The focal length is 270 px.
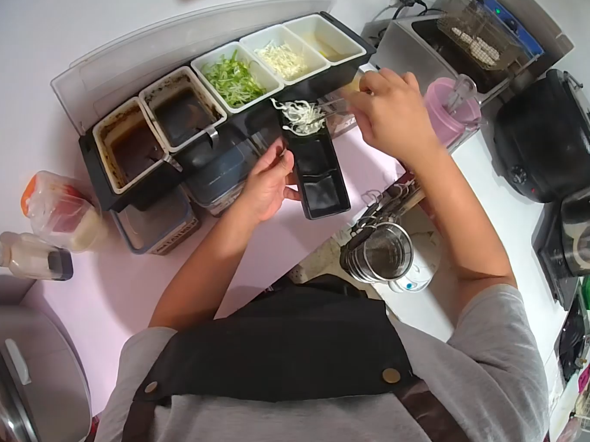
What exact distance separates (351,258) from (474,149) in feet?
1.504

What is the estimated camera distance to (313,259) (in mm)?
1340

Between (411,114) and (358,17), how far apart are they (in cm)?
47.7

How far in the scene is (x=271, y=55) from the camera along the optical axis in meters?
0.385

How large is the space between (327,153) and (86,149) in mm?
358

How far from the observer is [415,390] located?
15.5 cm

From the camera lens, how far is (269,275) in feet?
1.556

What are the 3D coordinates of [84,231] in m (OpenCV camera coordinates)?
(-0.361, 0.017, 0.348)

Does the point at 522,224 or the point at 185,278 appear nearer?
the point at 185,278

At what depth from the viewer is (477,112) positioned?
1.311ft

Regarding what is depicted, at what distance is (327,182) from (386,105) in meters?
0.153

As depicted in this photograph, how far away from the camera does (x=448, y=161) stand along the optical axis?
10.13 inches

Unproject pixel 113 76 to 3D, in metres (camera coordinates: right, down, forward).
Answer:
(-0.248, -0.197, 0.257)

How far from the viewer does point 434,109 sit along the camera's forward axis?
0.393m

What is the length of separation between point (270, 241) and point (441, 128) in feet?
1.271

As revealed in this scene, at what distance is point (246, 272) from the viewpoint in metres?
0.471

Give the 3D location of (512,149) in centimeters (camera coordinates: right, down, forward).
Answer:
(54.8, -18.5, 48.4)

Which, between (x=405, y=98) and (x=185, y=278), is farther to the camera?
(x=185, y=278)

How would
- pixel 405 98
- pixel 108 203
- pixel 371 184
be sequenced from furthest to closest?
pixel 371 184
pixel 108 203
pixel 405 98

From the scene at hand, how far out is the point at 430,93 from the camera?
0.384m

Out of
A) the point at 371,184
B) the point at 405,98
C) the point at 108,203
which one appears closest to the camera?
the point at 405,98

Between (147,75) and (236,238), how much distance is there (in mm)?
279
